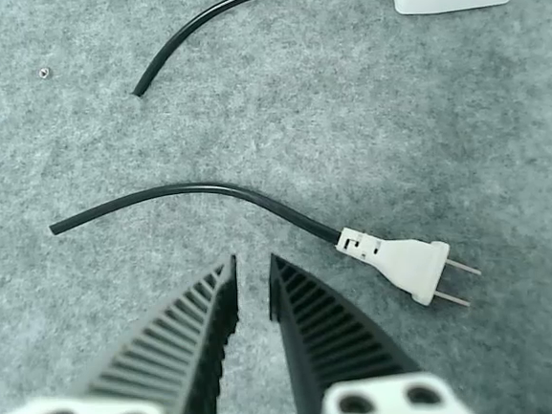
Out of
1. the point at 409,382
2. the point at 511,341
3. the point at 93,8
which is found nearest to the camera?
the point at 409,382

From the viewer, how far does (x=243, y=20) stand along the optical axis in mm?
174

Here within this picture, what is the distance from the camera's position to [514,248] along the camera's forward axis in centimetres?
15.3

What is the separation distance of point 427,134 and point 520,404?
0.097 m

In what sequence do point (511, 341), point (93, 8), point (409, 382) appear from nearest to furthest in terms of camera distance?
1. point (409, 382)
2. point (511, 341)
3. point (93, 8)

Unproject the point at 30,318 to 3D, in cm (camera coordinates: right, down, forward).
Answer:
(-9.3, 4.2, 16.6)

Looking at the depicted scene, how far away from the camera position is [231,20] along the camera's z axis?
0.174 m

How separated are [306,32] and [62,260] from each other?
0.129 metres

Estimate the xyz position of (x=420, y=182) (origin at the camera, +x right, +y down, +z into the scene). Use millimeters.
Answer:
(53, -9, 158)

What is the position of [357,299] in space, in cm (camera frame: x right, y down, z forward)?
(2.9, 3.3, 15.5)

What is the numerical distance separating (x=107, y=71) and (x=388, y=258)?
0.438ft

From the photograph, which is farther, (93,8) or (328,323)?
(93,8)

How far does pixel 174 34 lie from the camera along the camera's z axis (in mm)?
175

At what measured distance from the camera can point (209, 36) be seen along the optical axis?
0.572ft

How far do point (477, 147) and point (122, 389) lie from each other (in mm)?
138

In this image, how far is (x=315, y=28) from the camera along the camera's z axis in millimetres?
169

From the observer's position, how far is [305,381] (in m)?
0.084

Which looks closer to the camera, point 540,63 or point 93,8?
point 540,63

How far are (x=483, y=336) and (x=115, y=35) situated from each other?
0.182 meters

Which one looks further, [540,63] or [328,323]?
[540,63]

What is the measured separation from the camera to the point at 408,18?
6.47 inches

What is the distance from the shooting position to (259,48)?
171mm

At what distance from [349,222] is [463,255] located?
4.1 cm
